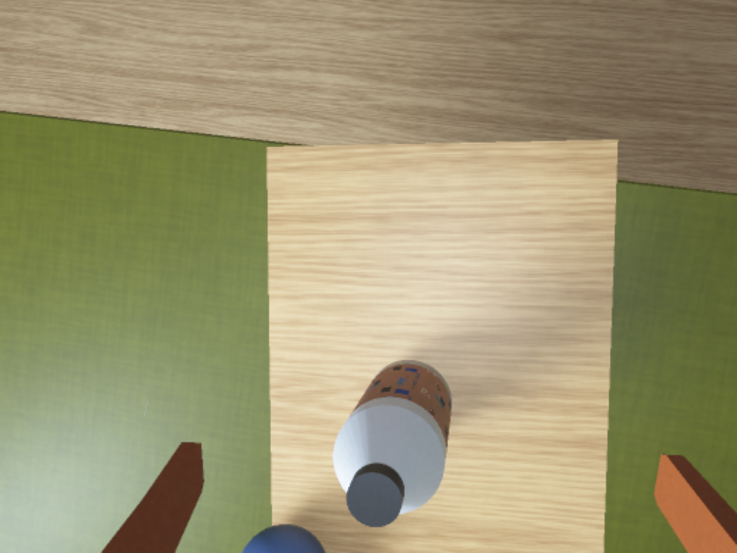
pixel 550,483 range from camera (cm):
50
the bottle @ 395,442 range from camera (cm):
36
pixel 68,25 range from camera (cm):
129
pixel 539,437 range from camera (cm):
49
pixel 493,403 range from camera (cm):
50
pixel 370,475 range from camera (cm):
33
